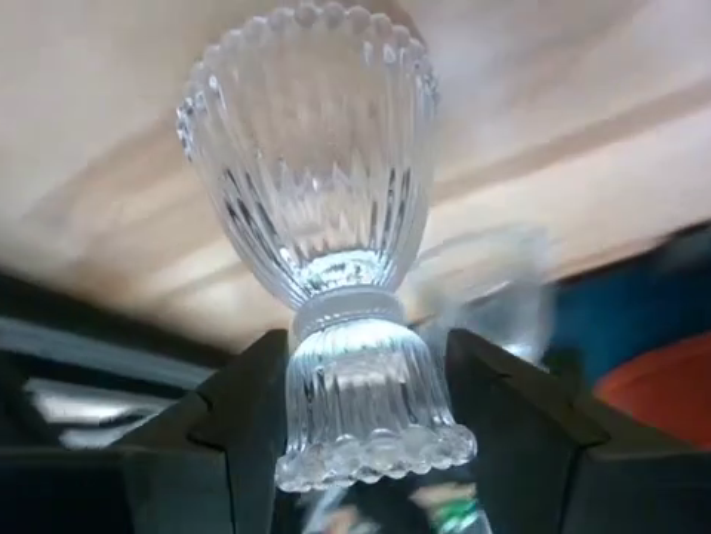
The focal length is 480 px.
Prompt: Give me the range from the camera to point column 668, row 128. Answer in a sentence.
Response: Point column 668, row 128 sits about 222mm away.

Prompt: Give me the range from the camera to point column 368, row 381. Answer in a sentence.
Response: Point column 368, row 381 sits about 93mm away.

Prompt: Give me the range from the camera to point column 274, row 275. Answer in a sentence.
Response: Point column 274, row 275 sits about 118mm away.

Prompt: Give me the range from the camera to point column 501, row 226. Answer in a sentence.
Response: Point column 501, row 226 sits about 257mm away.

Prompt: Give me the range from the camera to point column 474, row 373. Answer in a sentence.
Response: Point column 474, row 373 sits about 91mm away.

